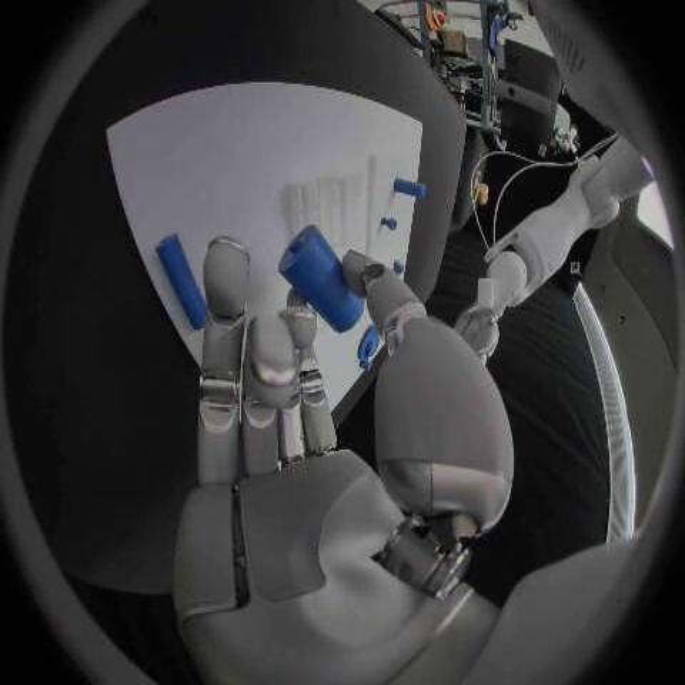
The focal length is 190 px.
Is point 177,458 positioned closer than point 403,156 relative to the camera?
Yes

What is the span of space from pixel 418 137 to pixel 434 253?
378mm

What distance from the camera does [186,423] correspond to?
13.8 cm

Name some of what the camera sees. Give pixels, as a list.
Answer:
- blue cylinder (323,278)

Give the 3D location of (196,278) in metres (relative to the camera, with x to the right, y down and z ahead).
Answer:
(-0.095, -0.034, 0.107)

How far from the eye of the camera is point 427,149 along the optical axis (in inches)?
10.55

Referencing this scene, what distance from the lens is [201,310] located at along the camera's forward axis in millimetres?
105

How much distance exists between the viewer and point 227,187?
3.86 inches

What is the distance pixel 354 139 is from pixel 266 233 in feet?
0.396

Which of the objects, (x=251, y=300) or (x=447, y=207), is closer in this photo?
(x=251, y=300)

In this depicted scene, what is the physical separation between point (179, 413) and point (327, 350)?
0.610ft

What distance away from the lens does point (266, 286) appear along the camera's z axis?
15.4 cm

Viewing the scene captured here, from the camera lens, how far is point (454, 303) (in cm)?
131.5

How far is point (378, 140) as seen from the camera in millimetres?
174

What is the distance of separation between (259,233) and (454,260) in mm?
2131

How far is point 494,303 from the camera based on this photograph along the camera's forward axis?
0.297m

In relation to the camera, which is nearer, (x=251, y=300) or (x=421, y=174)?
(x=251, y=300)

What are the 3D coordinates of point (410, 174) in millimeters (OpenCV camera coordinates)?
(118, -215, 251)
